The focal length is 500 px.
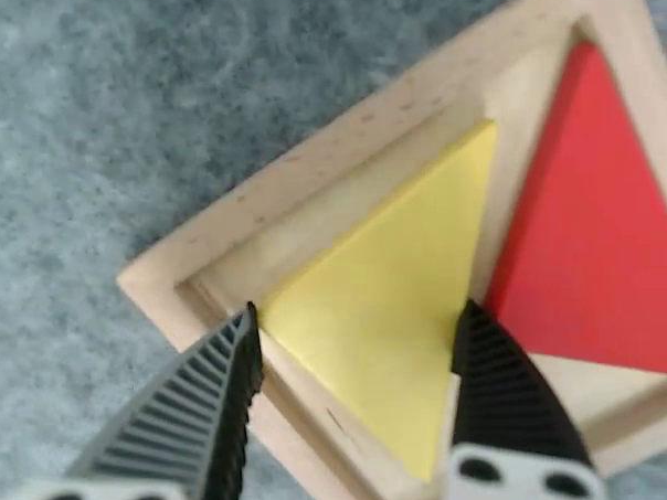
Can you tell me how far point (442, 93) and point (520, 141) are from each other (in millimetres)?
28

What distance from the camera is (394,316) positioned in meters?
0.140

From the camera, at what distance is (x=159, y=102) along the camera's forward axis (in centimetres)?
12.3

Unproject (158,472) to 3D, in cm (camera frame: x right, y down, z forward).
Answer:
(-2.7, 3.5, 7.9)

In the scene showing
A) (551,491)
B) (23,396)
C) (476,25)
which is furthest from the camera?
(23,396)

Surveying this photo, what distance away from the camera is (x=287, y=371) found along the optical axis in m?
0.157

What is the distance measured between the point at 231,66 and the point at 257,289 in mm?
62

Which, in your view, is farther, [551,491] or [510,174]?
[510,174]

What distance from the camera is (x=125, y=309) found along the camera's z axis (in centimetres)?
14.7

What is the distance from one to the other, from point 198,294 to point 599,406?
13.3 centimetres

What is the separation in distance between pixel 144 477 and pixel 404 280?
8.0cm

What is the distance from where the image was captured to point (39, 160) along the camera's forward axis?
12.8cm

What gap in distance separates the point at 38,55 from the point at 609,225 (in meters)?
0.148

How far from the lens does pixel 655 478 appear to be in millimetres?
181

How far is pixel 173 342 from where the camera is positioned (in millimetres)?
144

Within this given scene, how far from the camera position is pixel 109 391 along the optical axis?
16.0 cm

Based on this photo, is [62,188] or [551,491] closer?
[551,491]

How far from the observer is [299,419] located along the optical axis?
0.520 feet

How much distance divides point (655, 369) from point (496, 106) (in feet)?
0.322

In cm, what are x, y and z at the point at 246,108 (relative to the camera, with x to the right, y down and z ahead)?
(-2.2, -3.5, 12.5)

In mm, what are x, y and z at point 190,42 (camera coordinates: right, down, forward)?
(-34, -49, 118)

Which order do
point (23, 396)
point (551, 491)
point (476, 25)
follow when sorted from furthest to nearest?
1. point (23, 396)
2. point (476, 25)
3. point (551, 491)
